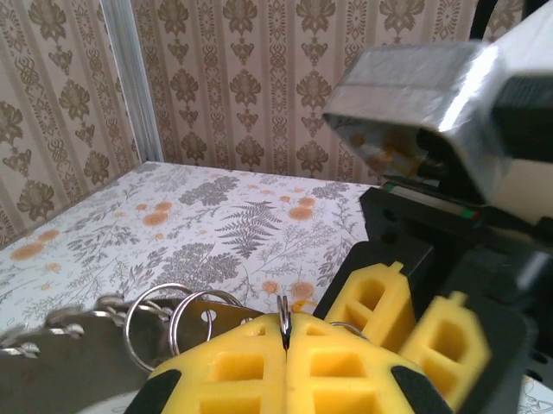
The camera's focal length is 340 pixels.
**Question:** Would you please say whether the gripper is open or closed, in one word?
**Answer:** Closed

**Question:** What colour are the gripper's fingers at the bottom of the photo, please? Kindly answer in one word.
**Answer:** Yellow

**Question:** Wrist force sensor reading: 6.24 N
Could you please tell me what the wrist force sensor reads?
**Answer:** It reads 6.24 N.

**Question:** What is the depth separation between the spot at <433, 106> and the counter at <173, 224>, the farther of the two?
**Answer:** 46.1 cm

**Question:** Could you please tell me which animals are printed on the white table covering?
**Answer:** The table covering is actually printed with flowers and leaves, not animals.

